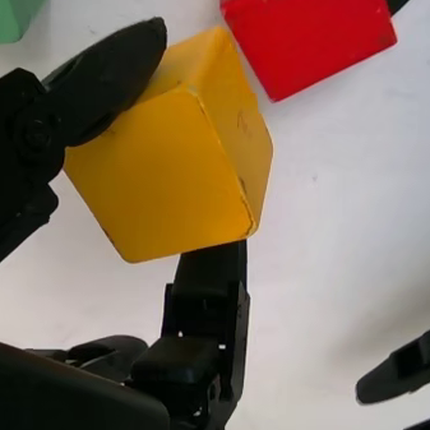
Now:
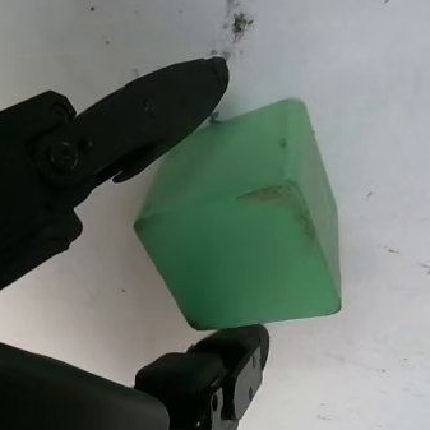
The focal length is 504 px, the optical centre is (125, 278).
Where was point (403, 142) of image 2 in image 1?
out of view
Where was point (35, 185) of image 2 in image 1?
on the gripper
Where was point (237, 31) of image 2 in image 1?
out of view
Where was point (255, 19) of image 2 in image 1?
out of view
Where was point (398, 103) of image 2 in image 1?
out of view
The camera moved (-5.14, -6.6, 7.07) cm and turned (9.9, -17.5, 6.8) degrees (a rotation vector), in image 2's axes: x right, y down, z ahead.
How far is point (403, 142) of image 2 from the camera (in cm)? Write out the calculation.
Same point in image 1: out of view, so can't triangulate
Depth by eye ≈ 16.2 cm
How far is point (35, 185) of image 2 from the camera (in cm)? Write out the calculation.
Same point in image 1: it moves with the camera, so can't triangulate
Depth by eye ≈ 9.1 cm
